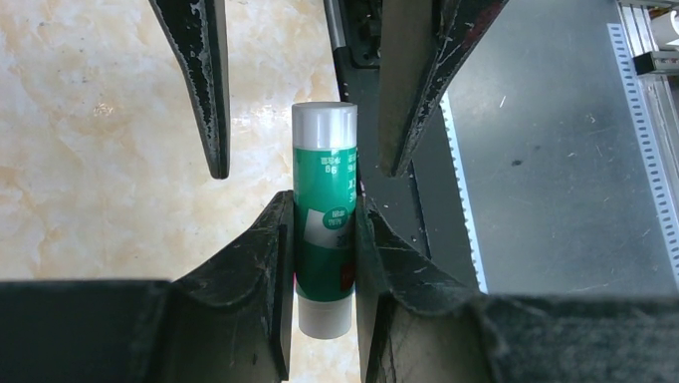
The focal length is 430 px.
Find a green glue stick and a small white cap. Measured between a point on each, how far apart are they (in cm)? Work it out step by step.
Green glue stick: at (324, 119), depth ≈ 12.0 cm
Small white cap: at (324, 316), depth ≈ 13.2 cm
Gap across the image ≈ 6.0 cm
Depth gap = 13.2 − 12.0 = 1.2 cm
Distance = √(gap across the image² + depth gap²) = √(6.0² + 1.2²) = 6.1 cm
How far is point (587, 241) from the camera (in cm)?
53.1
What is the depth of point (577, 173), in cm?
54.9
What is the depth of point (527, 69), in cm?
54.8
